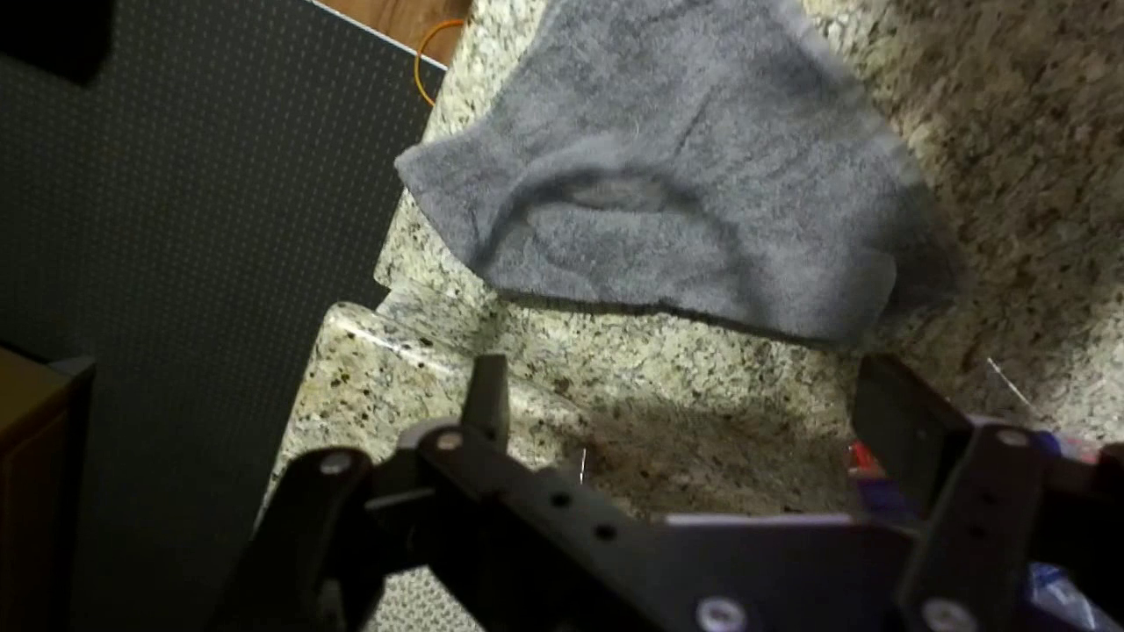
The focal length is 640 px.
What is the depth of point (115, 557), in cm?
215.6
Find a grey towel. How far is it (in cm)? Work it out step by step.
Position in the image: (680, 176)
Edges: (399, 170), (918, 170)
Size in pixels = 918 − 399 = 519 px
True size ≈ 40.3 cm
Depth = focal length × true size ÷ size in pixels = 640 × 40.3 ÷ 519 = 49.7 cm
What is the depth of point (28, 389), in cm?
166.0
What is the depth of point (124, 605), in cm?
227.6
